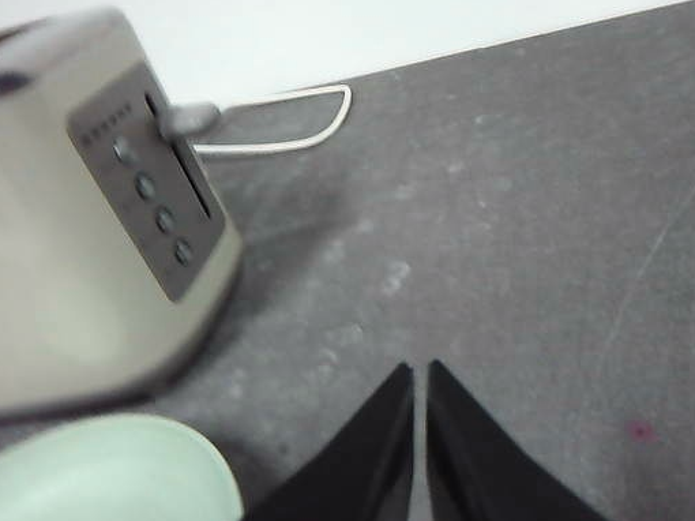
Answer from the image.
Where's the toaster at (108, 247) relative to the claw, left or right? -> left
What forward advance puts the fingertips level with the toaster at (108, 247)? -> 7 inches
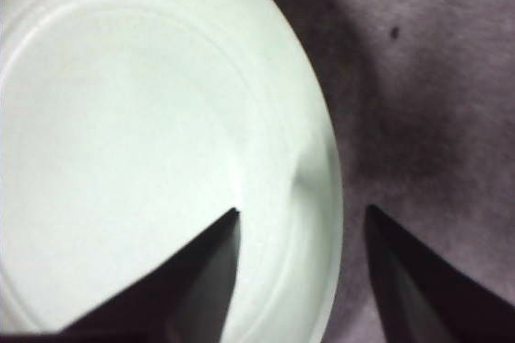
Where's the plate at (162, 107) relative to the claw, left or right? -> left
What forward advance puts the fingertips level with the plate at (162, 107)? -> 2 inches
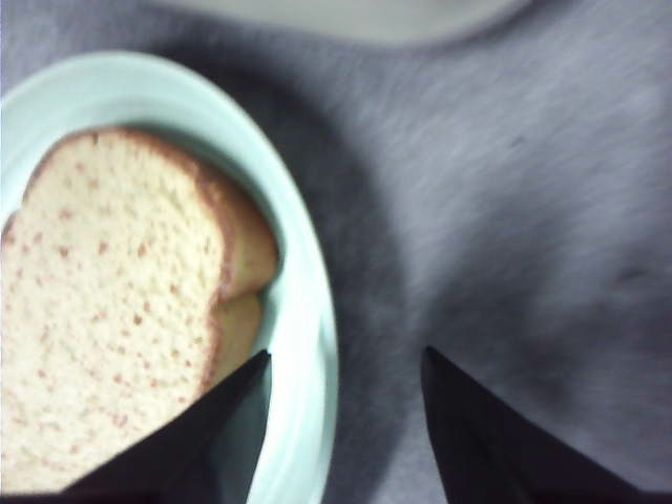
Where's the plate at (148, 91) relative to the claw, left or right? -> left
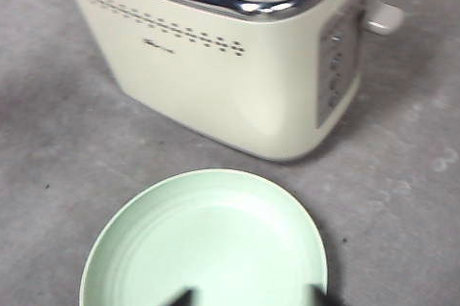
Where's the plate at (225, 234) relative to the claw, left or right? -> left
